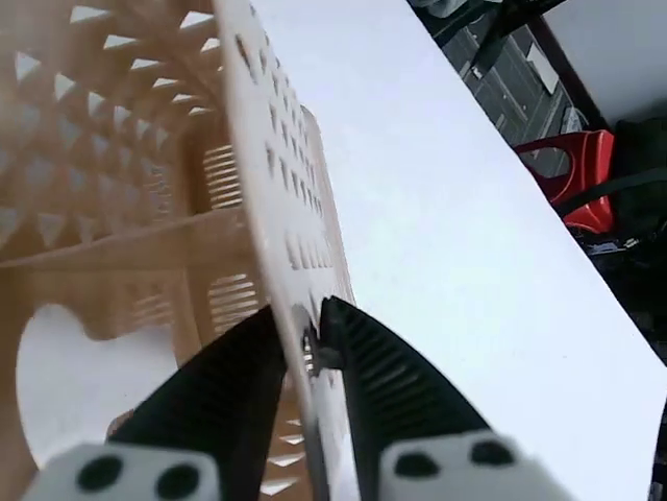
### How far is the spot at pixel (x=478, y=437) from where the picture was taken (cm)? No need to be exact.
8 centimetres

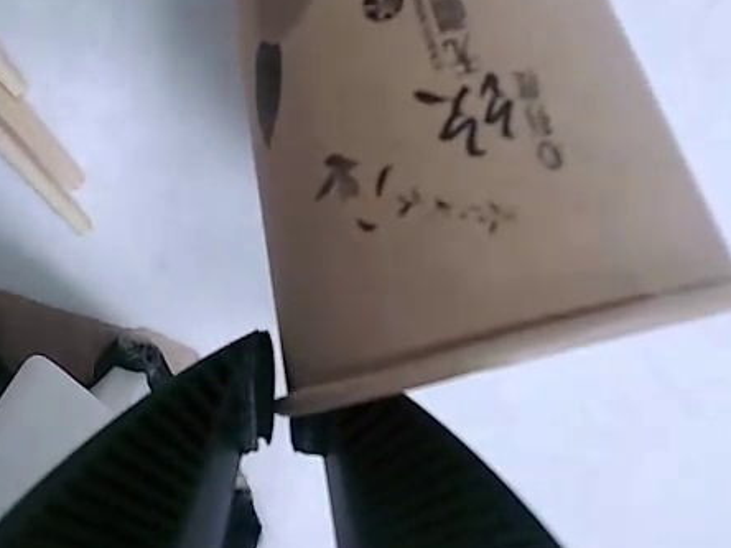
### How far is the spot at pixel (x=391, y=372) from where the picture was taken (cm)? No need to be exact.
9 centimetres

